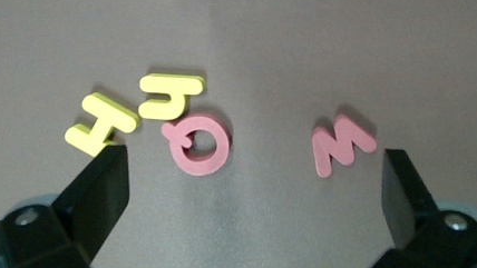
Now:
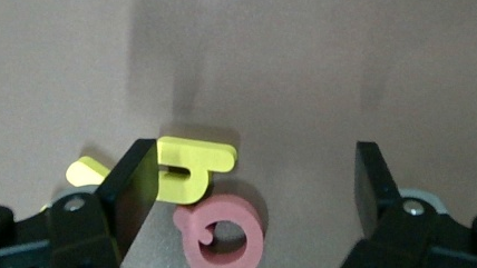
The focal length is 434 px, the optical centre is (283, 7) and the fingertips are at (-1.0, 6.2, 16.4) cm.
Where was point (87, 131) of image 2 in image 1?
[95, 74]
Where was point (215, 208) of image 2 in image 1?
[192, 121]
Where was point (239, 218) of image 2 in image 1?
[209, 127]
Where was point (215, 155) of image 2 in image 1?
[189, 84]
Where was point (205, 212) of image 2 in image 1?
[184, 125]
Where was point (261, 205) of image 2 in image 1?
[226, 117]
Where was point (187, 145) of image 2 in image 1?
[168, 78]
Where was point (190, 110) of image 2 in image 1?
[170, 53]
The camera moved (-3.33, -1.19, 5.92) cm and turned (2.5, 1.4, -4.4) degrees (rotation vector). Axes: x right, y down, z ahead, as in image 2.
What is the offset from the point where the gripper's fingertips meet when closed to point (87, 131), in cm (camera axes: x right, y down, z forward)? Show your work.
Same point in image 1: (95, 74)
Lens distortion: small
Corrected for the turn = (95, 74) rotated by (-2.5, -1.4, 4.4) degrees = (75, 79)
Shift in y = 79 - 131 = -52 px
Pixels from centre = 79 - 7 = 72 px
Depth = (focal length * move down - pixels from centre * move ahead) / shift = (434 * (-1.19) - 72 * 5.92) / (-52) = (-516.46 - 426.24) / (-52) = -942.7 / (-52) = 18.1 cm
Right of the camera ≈ -8.3 cm
Down from the camera ≈ 5.3 cm
Offset = (right, down, depth) - fingertips = (-8.3, 5.3, 18.1) - (-1.0, 6.2, 16.4) = (-7.3, -0.9, 1.7) cm
Between the fingers? no
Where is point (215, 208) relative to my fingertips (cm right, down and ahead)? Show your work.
Same point in image 1: (192, 121)
Lens distortion: small
Corrected for the turn = (192, 121) rotated by (-2.5, -1.4, 4.4) degrees = (170, 134)
Shift in y = 134 - 208 = -74 px
Pixels from centre = 134 - 7 = 127 px
Depth = (focal length * move down - pixels from centre * move ahead) / shift = (434 * (-1.19) - 127 * 5.92) / (-74) = (-516.46 - 751.84) / (-74) = -1268.3 / (-74) = 17.1 cm
Right of the camera = (x - centre x) * depth / focal length = (215 - 283) * 17.1 / 434 = -2.7 cm
Down from the camera = (y - centre y) * depth / focal length = (208 - 7) * 17.1 / 434 = 7.9 cm
Offset = (right, down, depth) - fingertips = (-2.7, 7.9, 17.1) - (-1.0, 6.2, 16.4) = (-1.7, 1.7, 0.7) cm
Between the fingers? no
